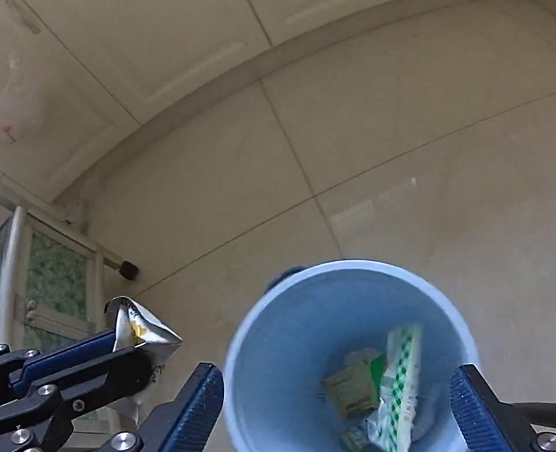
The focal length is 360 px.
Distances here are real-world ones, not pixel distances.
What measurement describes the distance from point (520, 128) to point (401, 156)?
24.6cm

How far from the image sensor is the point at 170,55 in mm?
816

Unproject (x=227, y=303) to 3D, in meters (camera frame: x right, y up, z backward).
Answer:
(-0.091, -0.133, -0.610)

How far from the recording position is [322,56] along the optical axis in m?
0.83

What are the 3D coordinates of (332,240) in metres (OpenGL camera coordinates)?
(0.091, -0.023, -0.588)

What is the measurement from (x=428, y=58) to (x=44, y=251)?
3.001 ft

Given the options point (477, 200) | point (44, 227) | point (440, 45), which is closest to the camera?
point (477, 200)

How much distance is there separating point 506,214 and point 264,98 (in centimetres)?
59.8

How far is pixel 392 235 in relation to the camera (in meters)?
0.54

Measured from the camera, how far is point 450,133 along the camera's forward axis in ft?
1.95

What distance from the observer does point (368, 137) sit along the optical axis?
0.66 metres

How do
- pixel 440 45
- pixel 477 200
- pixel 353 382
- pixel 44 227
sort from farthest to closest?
pixel 440 45 > pixel 44 227 > pixel 477 200 > pixel 353 382

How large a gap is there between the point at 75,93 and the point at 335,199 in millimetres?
735

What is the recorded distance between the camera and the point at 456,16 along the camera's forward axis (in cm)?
75.9

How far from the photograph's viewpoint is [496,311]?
0.43 meters

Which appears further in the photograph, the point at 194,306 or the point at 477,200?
the point at 194,306

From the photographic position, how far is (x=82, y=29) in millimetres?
673

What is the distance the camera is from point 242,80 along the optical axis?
0.90m

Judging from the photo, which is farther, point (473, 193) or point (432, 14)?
point (432, 14)

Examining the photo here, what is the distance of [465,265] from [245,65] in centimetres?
72.3

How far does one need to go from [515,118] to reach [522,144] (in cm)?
6.8

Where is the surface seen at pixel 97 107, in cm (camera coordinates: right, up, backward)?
(-49.8, 33.3, -84.9)

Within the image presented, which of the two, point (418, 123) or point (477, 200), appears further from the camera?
point (418, 123)
